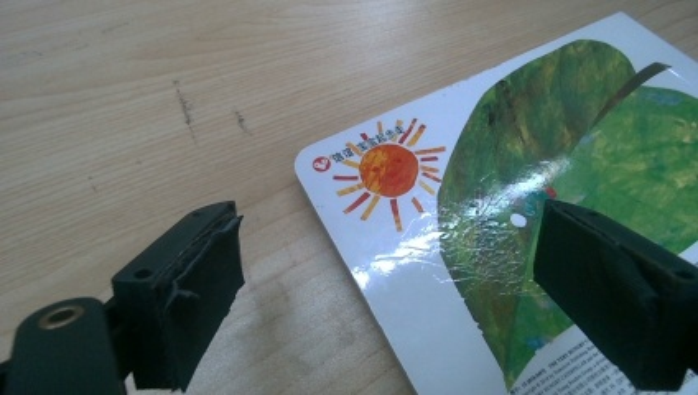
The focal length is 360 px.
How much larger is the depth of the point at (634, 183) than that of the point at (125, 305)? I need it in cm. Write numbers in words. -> Seven centimetres
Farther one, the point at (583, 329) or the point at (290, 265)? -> The point at (290, 265)
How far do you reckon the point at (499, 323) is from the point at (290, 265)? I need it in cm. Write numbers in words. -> Seven centimetres
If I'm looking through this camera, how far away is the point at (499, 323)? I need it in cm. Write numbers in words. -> Eleven centimetres
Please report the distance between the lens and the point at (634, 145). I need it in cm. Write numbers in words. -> Fourteen centimetres
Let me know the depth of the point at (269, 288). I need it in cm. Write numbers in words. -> Twelve centimetres
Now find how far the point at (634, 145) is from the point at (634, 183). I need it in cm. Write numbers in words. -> Two centimetres
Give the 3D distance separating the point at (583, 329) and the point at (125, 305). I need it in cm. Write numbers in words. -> Nine centimetres
